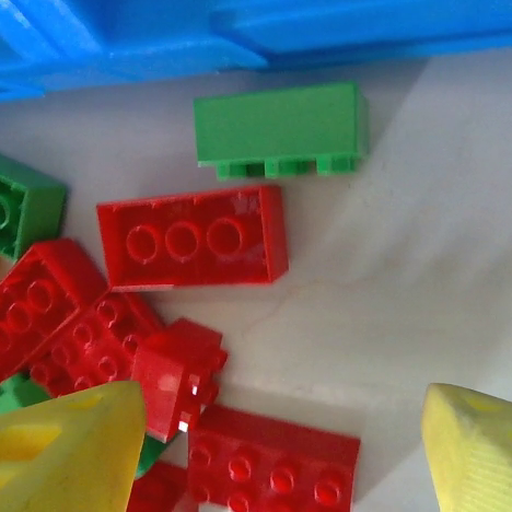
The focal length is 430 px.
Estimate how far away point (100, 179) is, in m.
0.177
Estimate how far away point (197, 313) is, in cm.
17.5
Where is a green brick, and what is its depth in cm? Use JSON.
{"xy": [280, 128], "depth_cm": 11.9}
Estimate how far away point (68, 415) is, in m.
0.074
